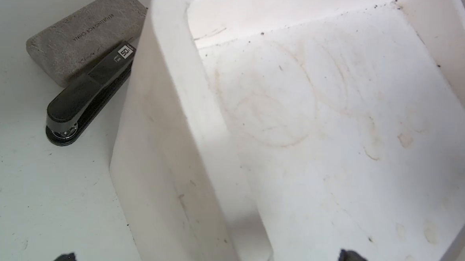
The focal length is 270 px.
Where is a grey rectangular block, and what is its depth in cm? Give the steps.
Location: (72, 44)
Opposite edges: (40, 67), (137, 0)
Apparent size = sqrt((137 - 40)^2 + (67 - 0)^2) = 118 px
True size ≈ 16.0 cm
Depth = focal length * true size / apparent size = 270 * 16.0 / 118 = 36.6 cm
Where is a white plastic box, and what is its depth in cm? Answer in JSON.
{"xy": [318, 127], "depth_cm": 15.6}
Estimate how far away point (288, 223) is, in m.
0.127
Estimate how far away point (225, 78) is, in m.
0.142
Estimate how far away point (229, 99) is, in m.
0.138
